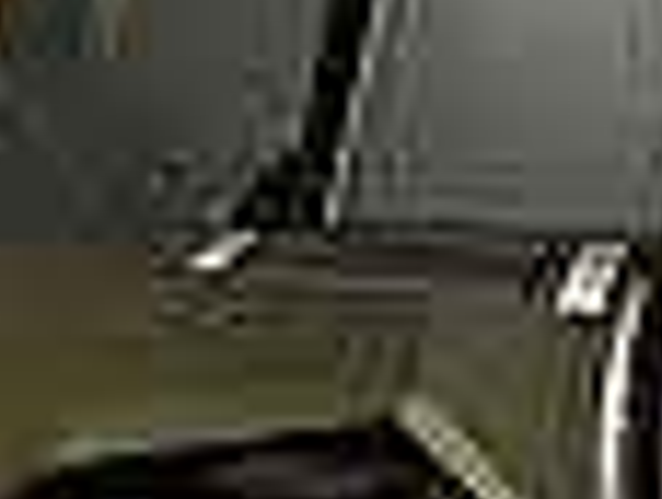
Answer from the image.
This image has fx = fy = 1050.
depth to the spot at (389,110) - 51.9 cm.
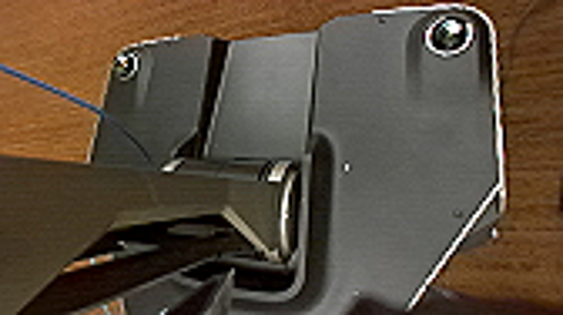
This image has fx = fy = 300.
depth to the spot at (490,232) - 37.2 cm.
